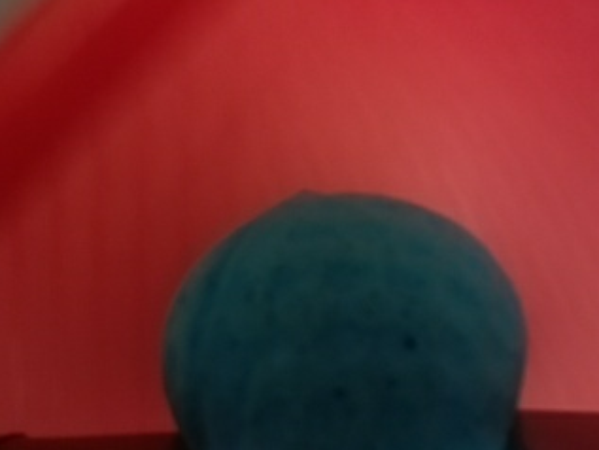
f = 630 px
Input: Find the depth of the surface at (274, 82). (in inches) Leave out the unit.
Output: 5.4
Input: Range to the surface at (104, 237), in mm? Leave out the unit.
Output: 140
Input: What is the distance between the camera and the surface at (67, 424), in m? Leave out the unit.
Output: 0.140
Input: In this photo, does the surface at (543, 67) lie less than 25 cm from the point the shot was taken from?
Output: Yes
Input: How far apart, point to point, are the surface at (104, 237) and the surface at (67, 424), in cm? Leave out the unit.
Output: 4.3
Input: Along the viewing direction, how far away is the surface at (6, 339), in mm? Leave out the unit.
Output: 142
